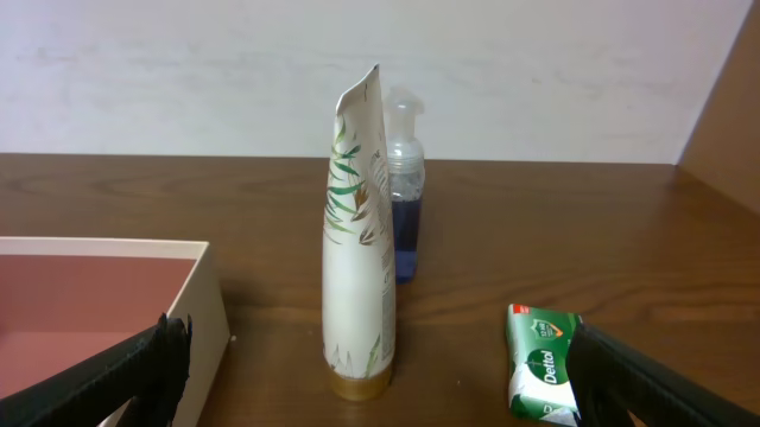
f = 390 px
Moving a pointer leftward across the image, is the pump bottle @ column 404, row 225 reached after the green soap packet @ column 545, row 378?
Yes
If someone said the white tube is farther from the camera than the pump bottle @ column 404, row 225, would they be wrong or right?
Wrong
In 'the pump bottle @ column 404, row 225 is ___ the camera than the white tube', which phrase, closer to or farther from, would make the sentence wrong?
Closer to
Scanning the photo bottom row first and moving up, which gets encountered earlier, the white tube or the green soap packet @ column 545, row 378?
The green soap packet
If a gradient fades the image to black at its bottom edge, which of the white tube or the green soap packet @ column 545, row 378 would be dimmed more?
The green soap packet
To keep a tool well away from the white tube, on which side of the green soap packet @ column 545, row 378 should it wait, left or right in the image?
Right
